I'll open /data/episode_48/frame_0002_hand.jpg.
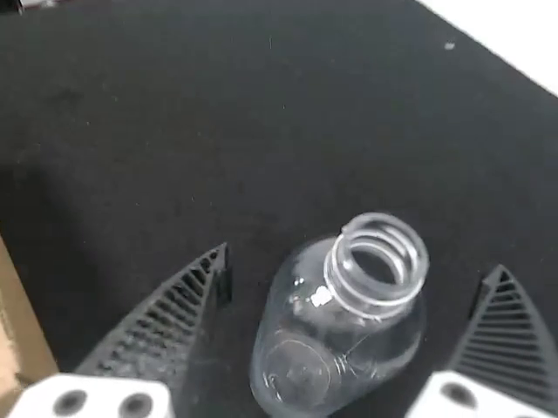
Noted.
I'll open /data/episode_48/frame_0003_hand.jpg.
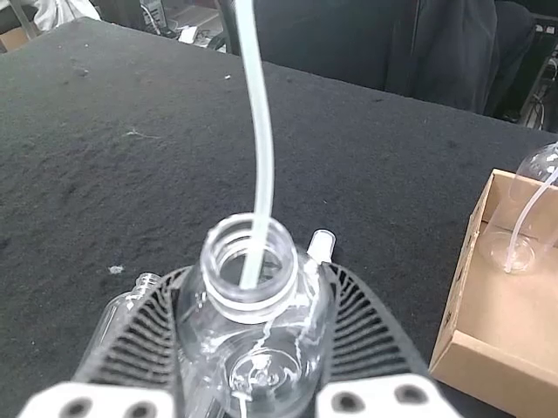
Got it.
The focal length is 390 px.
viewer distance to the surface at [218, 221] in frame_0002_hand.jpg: 0.209m
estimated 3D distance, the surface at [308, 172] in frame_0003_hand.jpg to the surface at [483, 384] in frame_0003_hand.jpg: 0.204m
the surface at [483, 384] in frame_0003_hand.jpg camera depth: 0.218m
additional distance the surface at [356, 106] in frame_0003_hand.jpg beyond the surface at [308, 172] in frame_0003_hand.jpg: 0.057m
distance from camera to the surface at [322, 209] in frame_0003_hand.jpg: 0.324m
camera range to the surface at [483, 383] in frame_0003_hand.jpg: 0.218m
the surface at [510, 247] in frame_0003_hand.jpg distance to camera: 0.287m
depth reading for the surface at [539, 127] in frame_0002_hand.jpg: 0.260m
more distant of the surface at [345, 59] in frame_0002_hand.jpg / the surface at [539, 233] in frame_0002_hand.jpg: the surface at [345, 59] in frame_0002_hand.jpg
